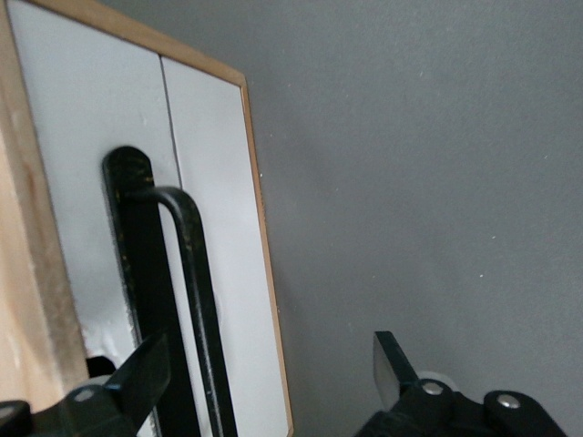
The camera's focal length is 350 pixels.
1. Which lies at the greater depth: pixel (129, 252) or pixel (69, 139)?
As for pixel (129, 252) and pixel (69, 139), the farther away is pixel (129, 252).
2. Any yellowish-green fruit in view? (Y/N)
N
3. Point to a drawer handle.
(202, 301)
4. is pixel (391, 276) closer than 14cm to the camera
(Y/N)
N
